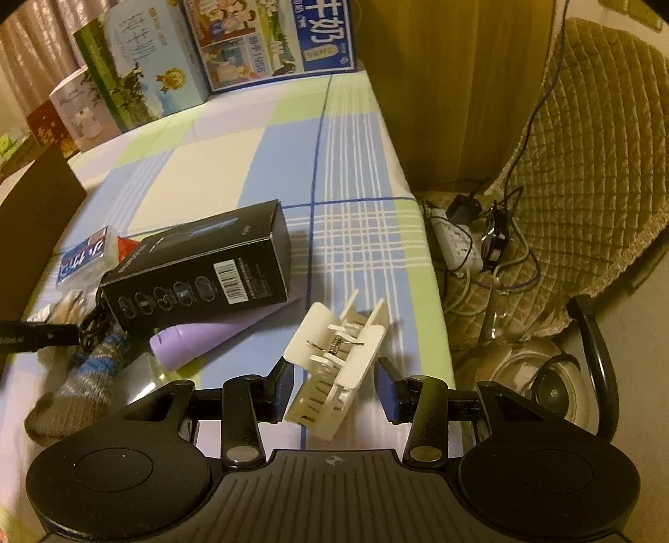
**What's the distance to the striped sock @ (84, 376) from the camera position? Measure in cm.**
15.1

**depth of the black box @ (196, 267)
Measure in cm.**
17.2

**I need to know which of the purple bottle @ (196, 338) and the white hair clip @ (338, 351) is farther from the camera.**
purple bottle

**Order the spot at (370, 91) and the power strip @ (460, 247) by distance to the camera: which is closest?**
spot at (370, 91)

